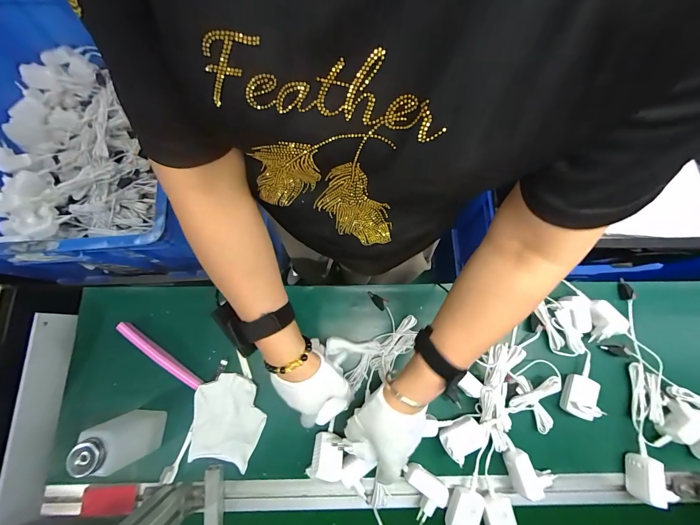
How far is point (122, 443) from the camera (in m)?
0.380
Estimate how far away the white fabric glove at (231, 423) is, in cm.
45.9
